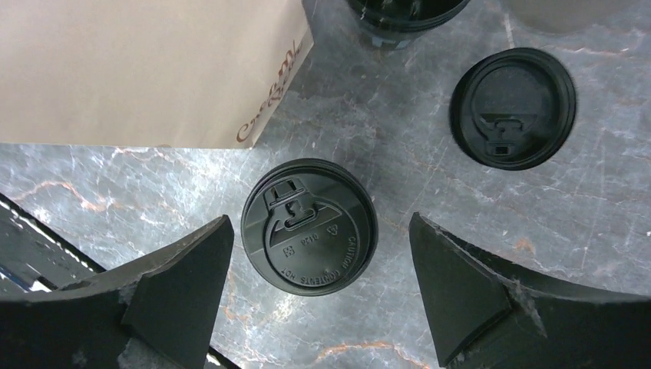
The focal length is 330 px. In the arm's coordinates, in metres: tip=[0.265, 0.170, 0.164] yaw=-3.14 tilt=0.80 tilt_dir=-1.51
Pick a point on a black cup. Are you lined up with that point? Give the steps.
Black cup: at (394, 21)
Spot straight below the gripper: (327, 204)
Error right in the image ≈ 0.038 m
Error up in the image ≈ 0.105 m
Image right, in the arm's axes = (cos(yaw), sin(yaw)) = (cos(-3.14), sin(-3.14)) = (-1.000, -0.002)
Image up, in the arm's axes = (-sin(yaw), cos(yaw)) = (0.002, -1.000)
Move = error right × image right + error up × image up = 0.038 × (-1.000, -0.002) + 0.105 × (0.002, -1.000) = (-0.038, -0.105) m
Target = tip + move = (0.265, 0.170) + (-0.038, -0.105) = (0.227, 0.065) m
Length of the move = √((-0.038)² + (-0.105)²) = 0.112 m
Lined up (within 0.02 m)? 0.112 ≥ 0.02, so no
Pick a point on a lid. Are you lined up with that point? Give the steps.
Lid: at (513, 96)
Spot straight below the gripper: (327, 204)
Error right in the image ≈ 0.145 m
Error up in the image ≈ 0.077 m
Image right, in the arm's axes = (cos(yaw), sin(yaw)) = (cos(-3.14), sin(-3.14)) = (-1.000, -0.002)
Image up, in the arm's axes = (-sin(yaw), cos(yaw)) = (0.002, -1.000)
Move = error right × image right + error up × image up = 0.145 × (-1.000, -0.002) + 0.077 × (0.002, -1.000) = (-0.145, -0.077) m
Target = tip + move = (0.265, 0.170) + (-0.145, -0.077) = (0.120, 0.093) m
Length of the move = √((-0.145)² + (-0.077)²) = 0.164 m
Lined up (within 0.02 m)? 0.164 ≥ 0.02, so no
